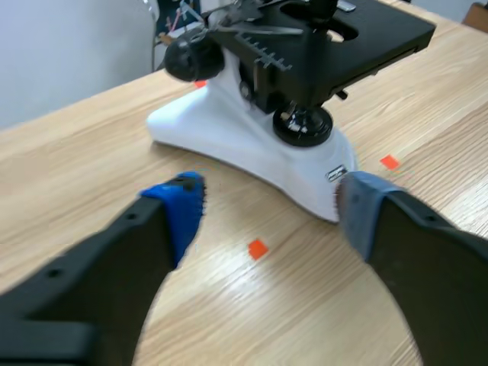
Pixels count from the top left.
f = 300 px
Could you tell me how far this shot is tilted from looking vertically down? Around 38°.
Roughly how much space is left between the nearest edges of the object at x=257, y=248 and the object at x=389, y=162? Around 195 mm.
